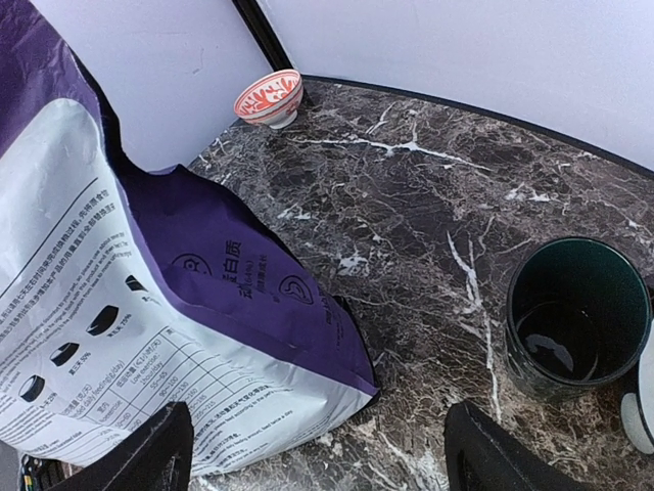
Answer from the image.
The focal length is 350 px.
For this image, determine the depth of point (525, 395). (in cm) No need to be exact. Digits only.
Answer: 20
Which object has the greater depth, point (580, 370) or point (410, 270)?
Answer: point (410, 270)
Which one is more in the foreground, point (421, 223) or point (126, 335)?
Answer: point (126, 335)
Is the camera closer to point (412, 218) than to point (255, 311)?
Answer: Nope
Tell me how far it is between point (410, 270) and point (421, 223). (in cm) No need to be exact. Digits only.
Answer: 5
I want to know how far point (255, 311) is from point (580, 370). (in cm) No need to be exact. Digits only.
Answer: 22
